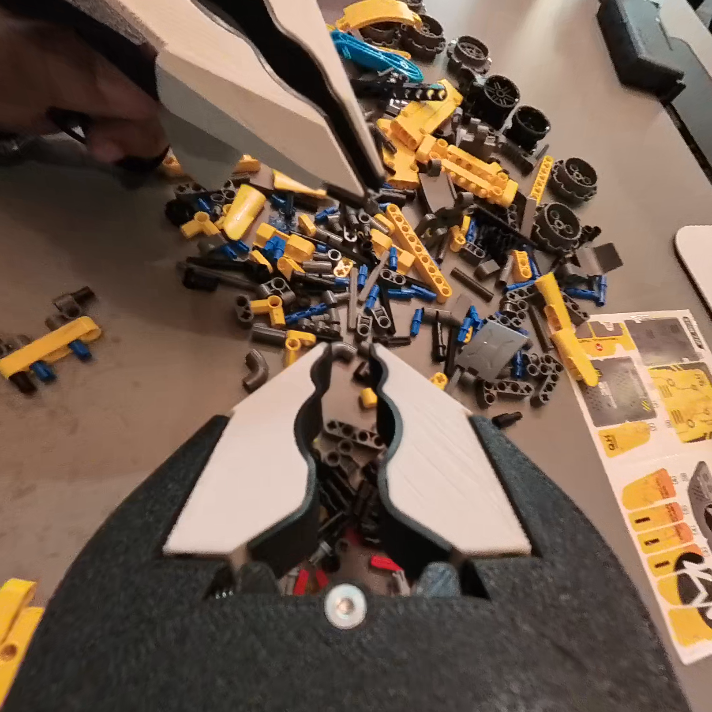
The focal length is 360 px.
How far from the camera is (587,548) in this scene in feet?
0.202

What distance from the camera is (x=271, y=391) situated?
0.105 m

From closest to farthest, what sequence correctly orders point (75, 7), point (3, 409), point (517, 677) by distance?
point (517, 677) → point (75, 7) → point (3, 409)

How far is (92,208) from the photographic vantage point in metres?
0.194

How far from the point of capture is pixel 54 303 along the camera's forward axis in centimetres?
16.2

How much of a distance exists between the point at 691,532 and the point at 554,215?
0.705 ft

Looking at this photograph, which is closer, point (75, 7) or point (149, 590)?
point (149, 590)

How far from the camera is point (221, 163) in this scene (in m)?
0.137

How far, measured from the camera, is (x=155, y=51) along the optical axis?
0.315 ft

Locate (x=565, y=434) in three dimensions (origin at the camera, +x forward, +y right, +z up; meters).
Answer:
(0.203, 0.121, -0.047)

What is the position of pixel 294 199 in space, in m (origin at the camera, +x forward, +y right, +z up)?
(0.223, -0.038, 0.093)

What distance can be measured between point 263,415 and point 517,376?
6.44 inches

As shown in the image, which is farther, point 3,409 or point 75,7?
point 3,409

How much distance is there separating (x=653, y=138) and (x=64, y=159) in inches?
19.02

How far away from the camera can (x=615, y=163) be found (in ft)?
1.076

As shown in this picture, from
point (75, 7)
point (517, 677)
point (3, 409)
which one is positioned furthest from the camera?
point (3, 409)

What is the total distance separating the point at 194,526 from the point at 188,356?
0.124m

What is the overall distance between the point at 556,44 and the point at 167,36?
452 millimetres

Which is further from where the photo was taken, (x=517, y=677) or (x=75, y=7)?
(x=75, y=7)

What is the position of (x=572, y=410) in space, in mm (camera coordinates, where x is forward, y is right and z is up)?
(211, 129, -34)

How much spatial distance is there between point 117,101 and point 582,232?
0.936ft

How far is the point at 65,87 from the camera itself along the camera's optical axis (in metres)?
0.131

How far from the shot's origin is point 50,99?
143 millimetres
